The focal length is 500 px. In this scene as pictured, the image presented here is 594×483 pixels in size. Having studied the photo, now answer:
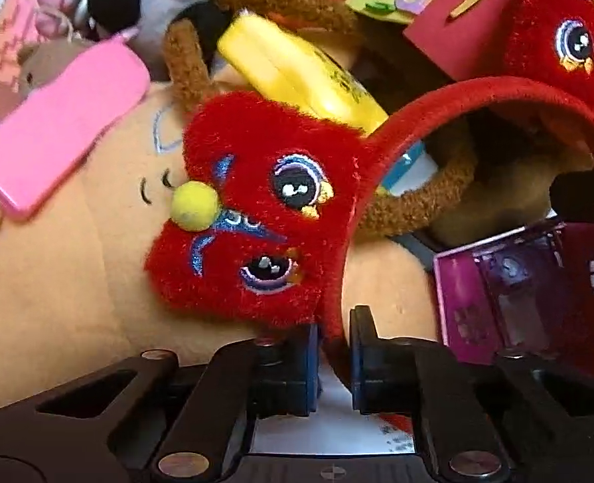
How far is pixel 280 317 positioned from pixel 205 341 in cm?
3.8

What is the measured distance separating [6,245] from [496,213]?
217mm

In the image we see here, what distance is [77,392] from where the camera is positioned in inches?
3.30

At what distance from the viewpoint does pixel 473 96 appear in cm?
12.5

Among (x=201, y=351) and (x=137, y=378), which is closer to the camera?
(x=137, y=378)

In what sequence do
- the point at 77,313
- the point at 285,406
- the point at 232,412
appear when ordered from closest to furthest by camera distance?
1. the point at 232,412
2. the point at 285,406
3. the point at 77,313

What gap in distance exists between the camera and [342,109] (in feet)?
0.552

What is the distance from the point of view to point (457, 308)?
0.191m

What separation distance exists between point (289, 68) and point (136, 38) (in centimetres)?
9.5

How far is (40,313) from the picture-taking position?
0.519 feet

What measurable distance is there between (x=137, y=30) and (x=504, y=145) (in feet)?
0.595

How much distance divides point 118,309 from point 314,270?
76 mm

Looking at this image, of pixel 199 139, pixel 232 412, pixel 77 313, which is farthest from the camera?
pixel 77 313

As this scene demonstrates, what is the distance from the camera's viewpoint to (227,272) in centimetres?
13.1

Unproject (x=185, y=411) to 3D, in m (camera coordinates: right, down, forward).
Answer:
(-0.019, 0.028, 0.079)

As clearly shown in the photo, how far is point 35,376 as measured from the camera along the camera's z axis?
148mm

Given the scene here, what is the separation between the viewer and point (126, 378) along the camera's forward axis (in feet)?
0.302

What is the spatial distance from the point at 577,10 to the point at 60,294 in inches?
7.91

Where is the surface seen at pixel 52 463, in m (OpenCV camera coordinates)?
(-0.035, 0.032, 0.060)

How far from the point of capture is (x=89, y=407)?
8.4 cm

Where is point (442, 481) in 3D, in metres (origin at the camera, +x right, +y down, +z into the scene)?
(0.019, 0.033, 0.060)

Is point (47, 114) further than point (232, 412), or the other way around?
point (47, 114)

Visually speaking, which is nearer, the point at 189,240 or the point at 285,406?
the point at 285,406
